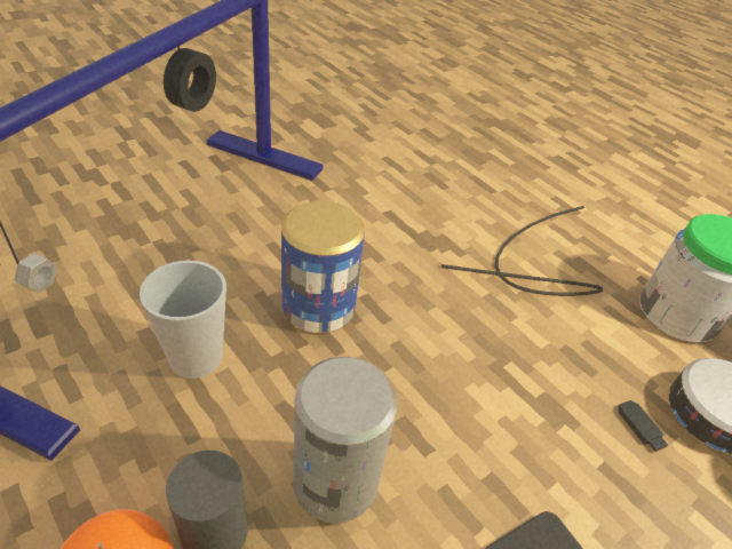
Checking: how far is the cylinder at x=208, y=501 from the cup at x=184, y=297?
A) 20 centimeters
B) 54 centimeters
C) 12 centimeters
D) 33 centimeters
A) 20 centimeters
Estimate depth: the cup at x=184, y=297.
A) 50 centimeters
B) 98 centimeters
A) 50 centimeters
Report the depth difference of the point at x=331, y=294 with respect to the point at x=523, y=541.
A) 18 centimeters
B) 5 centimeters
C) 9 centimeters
C) 9 centimeters
